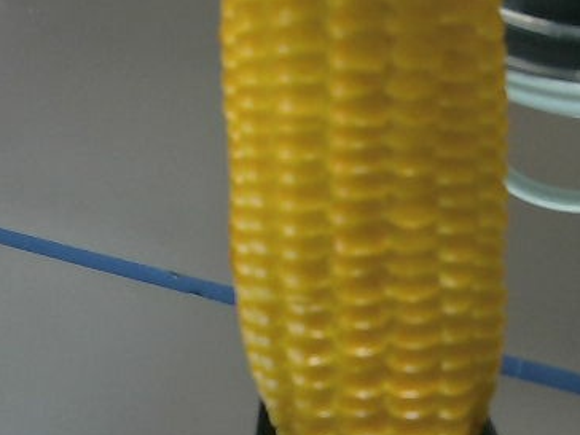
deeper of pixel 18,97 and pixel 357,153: Pixel 18,97.
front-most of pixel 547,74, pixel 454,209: Pixel 454,209.
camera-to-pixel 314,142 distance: 11.3cm.
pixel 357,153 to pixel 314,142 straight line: 0.7cm.
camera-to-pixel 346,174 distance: 11.2cm.
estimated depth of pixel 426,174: 11.3cm.
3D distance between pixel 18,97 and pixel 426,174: 38.5cm.
